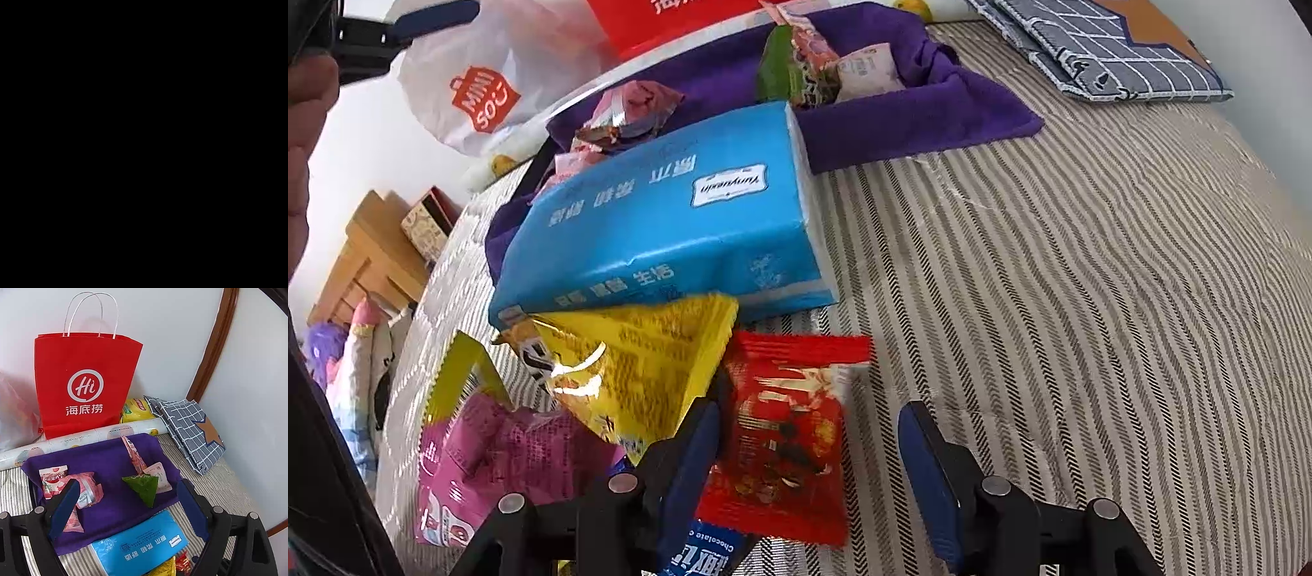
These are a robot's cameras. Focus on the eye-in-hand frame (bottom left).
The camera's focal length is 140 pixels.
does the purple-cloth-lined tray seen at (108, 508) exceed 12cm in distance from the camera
yes
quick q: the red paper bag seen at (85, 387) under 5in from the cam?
no
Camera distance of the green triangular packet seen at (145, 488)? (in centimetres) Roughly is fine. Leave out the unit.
27
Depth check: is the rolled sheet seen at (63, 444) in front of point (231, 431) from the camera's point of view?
yes
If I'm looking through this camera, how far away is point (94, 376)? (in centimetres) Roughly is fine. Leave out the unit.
28
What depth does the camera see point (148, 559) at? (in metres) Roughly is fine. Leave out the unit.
0.15
